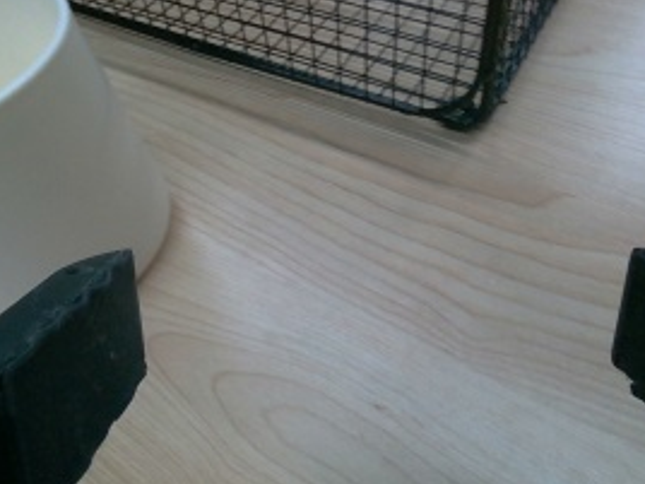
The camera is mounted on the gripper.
farther one between the surface at [179, 425] and the surface at [374, 266]: surface at [374, 266]
the surface at [198, 451]-to-surface at [169, 75] depth gap (inches): 4.3
farthest of the surface at [451, 405] and the surface at [145, 124]: surface at [145, 124]
distance from the surface at [179, 425] to the surface at [362, 280] (inches): 3.1
the surface at [362, 280] depth from viewpoint (inches): 7.6
Euclidean distance the surface at [451, 405] to the surface at [198, 451] (inches): 3.2
